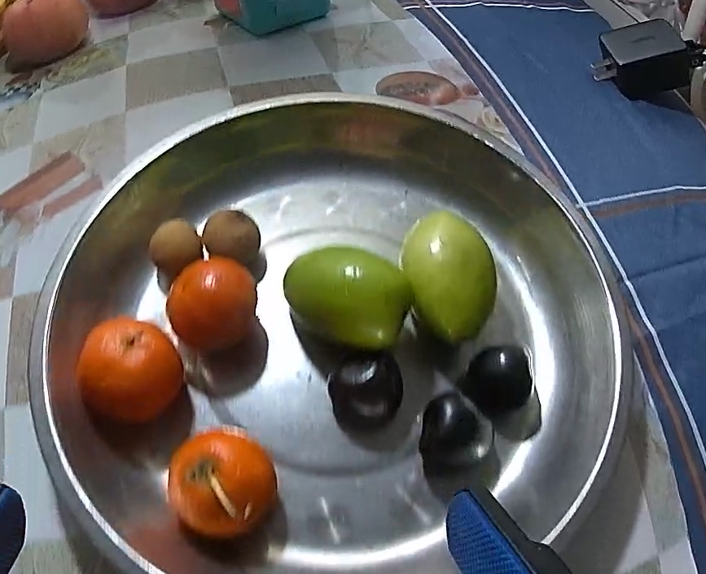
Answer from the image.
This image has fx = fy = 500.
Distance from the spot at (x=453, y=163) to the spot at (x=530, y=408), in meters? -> 0.117
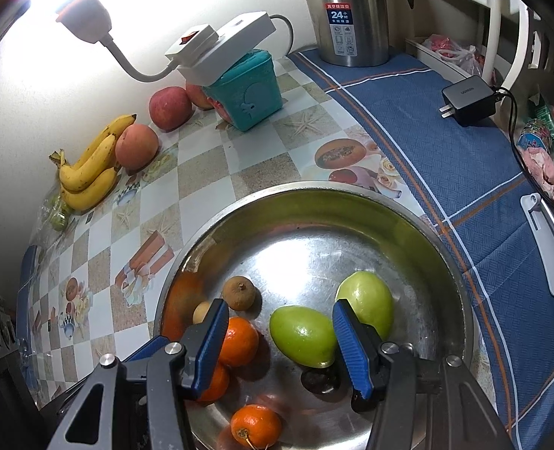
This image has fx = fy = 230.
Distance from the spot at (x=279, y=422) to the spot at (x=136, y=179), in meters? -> 0.354
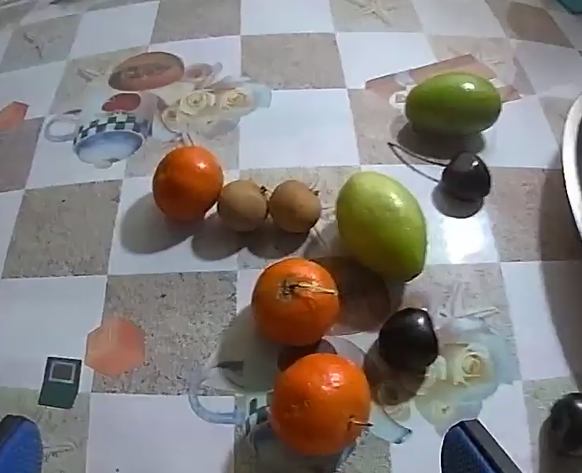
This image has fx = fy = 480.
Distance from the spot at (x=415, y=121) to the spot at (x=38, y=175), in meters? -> 0.226
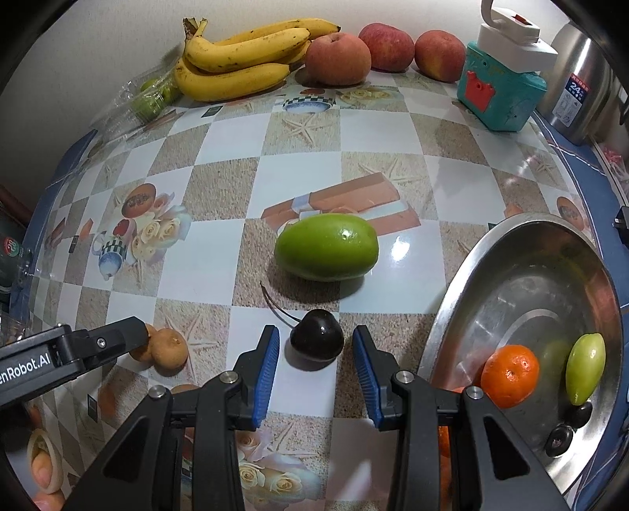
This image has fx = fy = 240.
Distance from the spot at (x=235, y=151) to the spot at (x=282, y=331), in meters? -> 0.156
